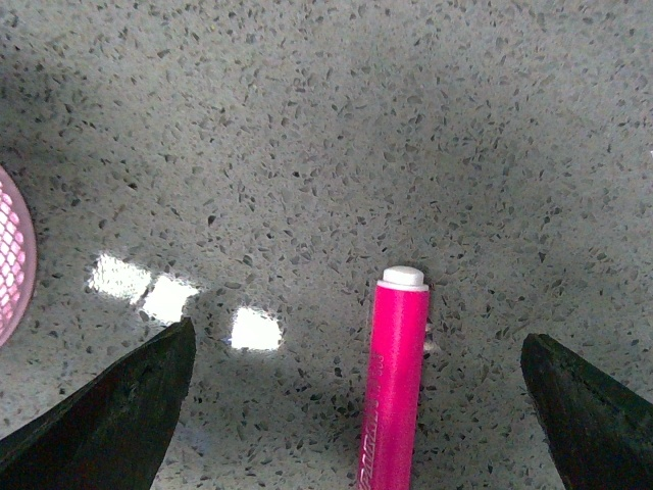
sideways offset of the pink pen at <400, 313> from fingertips (millimetres): right: 12
